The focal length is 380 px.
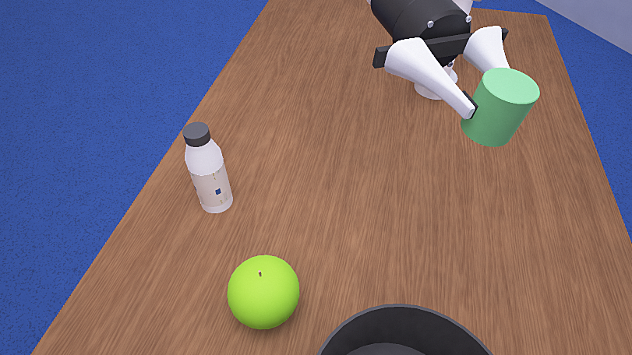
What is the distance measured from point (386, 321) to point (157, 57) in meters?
2.545

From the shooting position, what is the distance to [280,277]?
1.302ft

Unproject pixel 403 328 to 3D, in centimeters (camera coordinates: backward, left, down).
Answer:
(-38.4, -8.8, 15.3)

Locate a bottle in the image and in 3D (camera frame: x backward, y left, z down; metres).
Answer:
(206, 168), at (-0.468, 0.133, -0.011)

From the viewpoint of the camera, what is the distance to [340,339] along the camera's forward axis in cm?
35.5

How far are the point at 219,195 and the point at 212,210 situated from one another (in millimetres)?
32

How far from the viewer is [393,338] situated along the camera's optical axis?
0.404m

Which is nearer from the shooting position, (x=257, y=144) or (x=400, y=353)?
(x=400, y=353)

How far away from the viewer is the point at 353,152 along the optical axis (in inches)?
24.27

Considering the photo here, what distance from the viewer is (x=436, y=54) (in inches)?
12.01

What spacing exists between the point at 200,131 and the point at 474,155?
1.385ft

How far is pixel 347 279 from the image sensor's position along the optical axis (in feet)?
1.540

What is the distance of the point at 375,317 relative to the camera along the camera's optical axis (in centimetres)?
36.0

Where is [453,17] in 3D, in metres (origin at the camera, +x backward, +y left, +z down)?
(-0.290, -0.104, -0.121)

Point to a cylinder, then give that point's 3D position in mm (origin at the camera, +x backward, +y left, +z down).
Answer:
(500, 106), at (-242, -117, -45)

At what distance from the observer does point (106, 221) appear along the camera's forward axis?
1.634m

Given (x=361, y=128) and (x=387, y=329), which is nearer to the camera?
(x=387, y=329)

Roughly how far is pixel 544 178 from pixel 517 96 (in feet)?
1.342
